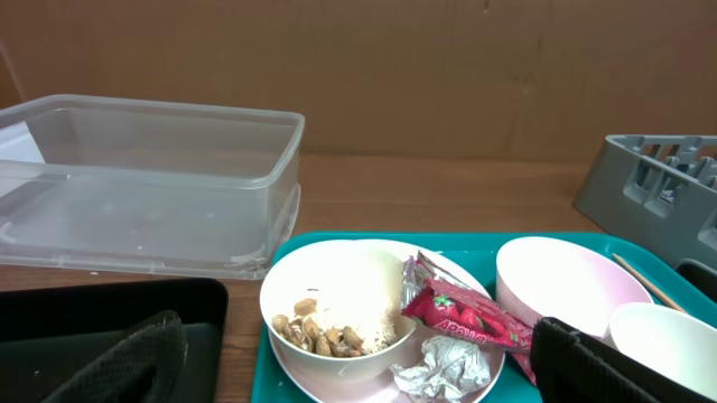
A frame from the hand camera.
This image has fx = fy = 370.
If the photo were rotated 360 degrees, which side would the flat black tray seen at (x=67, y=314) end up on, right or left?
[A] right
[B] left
B
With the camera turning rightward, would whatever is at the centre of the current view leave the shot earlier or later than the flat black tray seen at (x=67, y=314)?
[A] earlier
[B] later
B
